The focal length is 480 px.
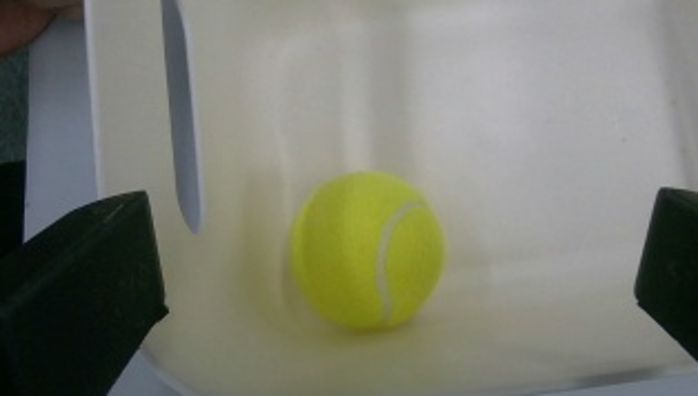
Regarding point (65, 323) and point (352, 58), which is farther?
point (352, 58)

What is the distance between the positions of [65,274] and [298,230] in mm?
165

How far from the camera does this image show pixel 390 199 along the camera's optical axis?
0.22 metres

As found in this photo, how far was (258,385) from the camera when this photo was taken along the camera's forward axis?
0.11 m

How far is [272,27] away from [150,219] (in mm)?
187

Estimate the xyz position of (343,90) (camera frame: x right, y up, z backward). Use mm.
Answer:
(-3, 57, -259)

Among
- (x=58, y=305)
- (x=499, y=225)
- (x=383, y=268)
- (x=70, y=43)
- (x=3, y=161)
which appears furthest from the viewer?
(x=3, y=161)

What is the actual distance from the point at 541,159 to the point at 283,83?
0.14 metres

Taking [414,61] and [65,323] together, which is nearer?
[65,323]

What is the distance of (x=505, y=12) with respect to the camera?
0.850 ft

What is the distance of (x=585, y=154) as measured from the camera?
0.806 ft

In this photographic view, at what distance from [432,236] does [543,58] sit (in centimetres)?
11.7

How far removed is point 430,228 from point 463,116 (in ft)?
0.22

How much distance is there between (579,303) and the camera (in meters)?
0.22

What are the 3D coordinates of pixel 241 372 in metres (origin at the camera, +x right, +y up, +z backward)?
(-0.027, -0.043, -0.118)

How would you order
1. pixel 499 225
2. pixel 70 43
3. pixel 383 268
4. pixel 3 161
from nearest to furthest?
pixel 383 268 < pixel 499 225 < pixel 70 43 < pixel 3 161

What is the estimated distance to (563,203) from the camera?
0.24 m

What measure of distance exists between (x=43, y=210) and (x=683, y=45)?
350mm

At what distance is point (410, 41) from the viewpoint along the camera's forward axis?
0.26 meters

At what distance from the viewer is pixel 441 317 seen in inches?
8.97

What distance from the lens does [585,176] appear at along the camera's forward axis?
0.24m

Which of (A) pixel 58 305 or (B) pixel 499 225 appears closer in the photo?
(A) pixel 58 305

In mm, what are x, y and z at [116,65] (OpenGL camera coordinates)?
(-57, 32, -121)
